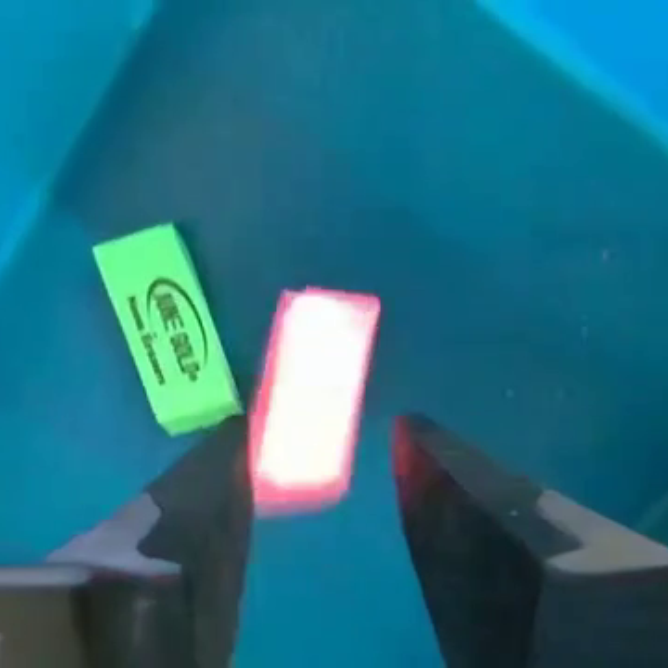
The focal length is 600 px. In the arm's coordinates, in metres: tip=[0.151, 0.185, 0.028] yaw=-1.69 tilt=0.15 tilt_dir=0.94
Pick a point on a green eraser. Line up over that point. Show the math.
Green eraser: pixel (164, 333)
Going straight down, the gripper lands at: (330, 438)
Error right in the image ≈ -0.039 m
Error up in the image ≈ 0.009 m
Image right, in the arm's axes = (cos(yaw), sin(yaw)) = (cos(-1.69), sin(-1.69)) = (-0.119, -0.993)
Image up, in the arm's axes = (-sin(yaw), cos(yaw)) = (0.993, -0.119)
Move = error right · image right + error up · image up = -0.039 · (-0.119, -0.993) + 0.009 · (0.993, -0.119) = (0.014, 0.038) m
Goal = tip + move = (0.151, 0.185) + (0.014, 0.038) = (0.165, 0.223) m
Distance to move = √(0.014² + 0.038²) = 0.040 m
Lined up to begin with (within 0.02 m)? 0.040 ≥ 0.02, so no
